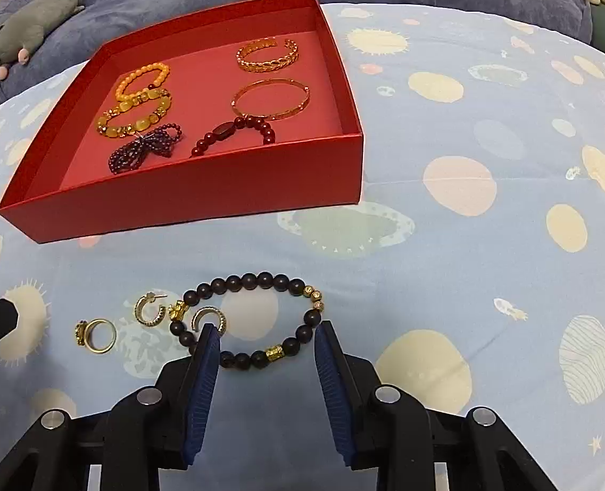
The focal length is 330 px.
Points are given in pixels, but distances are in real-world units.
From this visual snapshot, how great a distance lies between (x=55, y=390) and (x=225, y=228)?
0.470 ft

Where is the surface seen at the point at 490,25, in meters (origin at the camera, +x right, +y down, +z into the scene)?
(0.248, -0.277, 0.299)

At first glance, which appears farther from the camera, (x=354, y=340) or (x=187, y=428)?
(x=354, y=340)

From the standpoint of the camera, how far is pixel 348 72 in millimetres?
248

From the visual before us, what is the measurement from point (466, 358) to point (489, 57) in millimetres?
295

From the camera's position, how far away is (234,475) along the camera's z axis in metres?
0.116

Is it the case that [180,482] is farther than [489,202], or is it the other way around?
[489,202]

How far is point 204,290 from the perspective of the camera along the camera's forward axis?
159 millimetres

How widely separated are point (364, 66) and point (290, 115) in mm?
92

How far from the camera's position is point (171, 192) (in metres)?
0.160

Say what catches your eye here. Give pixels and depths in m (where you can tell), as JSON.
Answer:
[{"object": "dark bead bracelet", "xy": [259, 281]}, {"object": "gold ring", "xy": [97, 334]}, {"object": "red tray", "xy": [201, 193], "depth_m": 0.162}, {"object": "red bead bracelet", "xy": [233, 134]}]

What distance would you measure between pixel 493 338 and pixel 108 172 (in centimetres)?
27.6

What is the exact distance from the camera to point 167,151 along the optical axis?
0.703ft

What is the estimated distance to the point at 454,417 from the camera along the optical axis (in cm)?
7.7

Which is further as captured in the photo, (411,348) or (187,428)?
(411,348)

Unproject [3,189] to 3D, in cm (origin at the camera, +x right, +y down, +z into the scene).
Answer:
(-31.9, -6.5, 24.3)

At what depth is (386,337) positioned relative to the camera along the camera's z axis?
0.143 metres

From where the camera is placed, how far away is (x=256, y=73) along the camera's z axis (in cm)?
26.1
